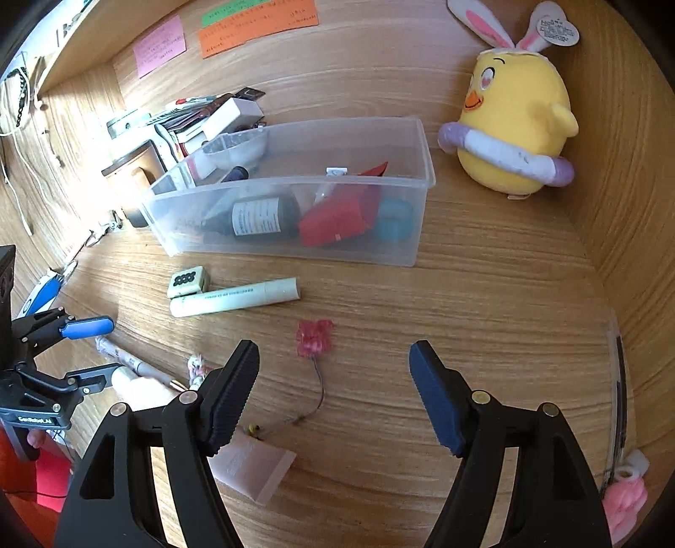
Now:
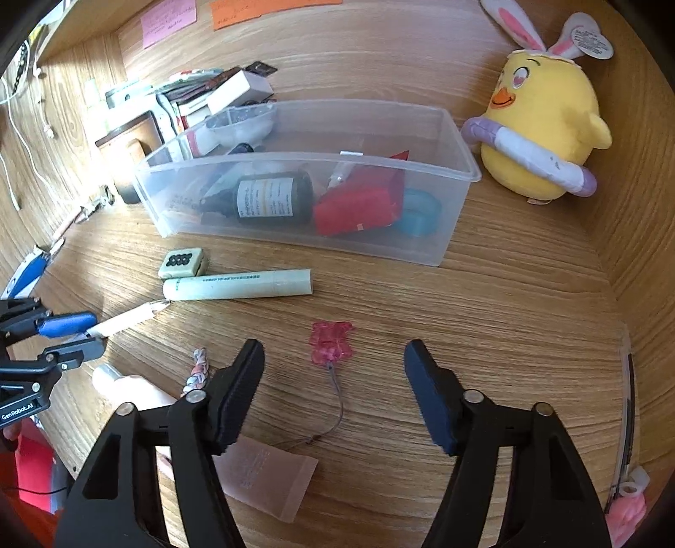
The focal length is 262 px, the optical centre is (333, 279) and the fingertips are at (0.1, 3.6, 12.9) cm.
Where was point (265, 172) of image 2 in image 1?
[256, 194]
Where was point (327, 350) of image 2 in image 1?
[311, 344]
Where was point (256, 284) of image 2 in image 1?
[251, 296]
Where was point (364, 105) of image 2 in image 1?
[345, 122]
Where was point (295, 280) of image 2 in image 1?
[284, 289]
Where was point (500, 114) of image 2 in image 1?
[471, 116]
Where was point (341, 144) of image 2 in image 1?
[329, 160]
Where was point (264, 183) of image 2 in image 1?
[254, 205]
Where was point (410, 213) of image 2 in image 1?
[388, 221]
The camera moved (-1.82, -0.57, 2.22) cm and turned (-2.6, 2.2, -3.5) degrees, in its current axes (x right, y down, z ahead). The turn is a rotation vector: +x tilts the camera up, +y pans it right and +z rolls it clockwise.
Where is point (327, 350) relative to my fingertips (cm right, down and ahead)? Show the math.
In image 1: (311, 344)
Lens distortion: small
Without the rotation = (311, 344) rotated by (2.6, -2.2, 3.5) degrees = (298, 330)
Disparity in x = 298 - 327 = -29 px
Pixels from centre = 298 - 333 = -35 px
Depth = (focal length · move right - pixels from centre · move ahead) / disparity = (262 · (-1.82) - (-35) · 2.22) / (-29) = (-476.84 - (-77.7)) / (-29) = -399.14 / (-29) = 13.8 cm
Right of the camera = (x - centre x) · depth / focal length = (327 - 333) · 13.8 / 262 = -0.3 cm
Down from the camera = (y - centre y) · depth / focal length = (350 - 279) · 13.8 / 262 = 3.7 cm
From the fingertips = (right, down, depth) - fingertips = (-0.3, 3.7, 13.8) - (0.1, 3.6, 12.9) = (-0.4, 0.1, 0.9) cm
If I closed now, would that point be between the fingertips? maybe
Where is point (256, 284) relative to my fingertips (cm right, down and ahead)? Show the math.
In image 1: (251, 296)
Lens distortion: too large to triangulate
Depth by eye ≈ 15.2 cm
Right of the camera = (x - centre x) · depth / focal length = (256 - 333) · 15.2 / 262 = -4.5 cm
Down from the camera = (y - centre y) · depth / focal length = (284 - 279) · 15.2 / 262 = 0.3 cm
From the fingertips = (right, down, depth) - fingertips = (-4.5, 0.3, 15.2) - (0.1, 3.6, 12.9) = (-4.6, -3.3, 2.3) cm
If I closed now, would that point be between the fingertips? no
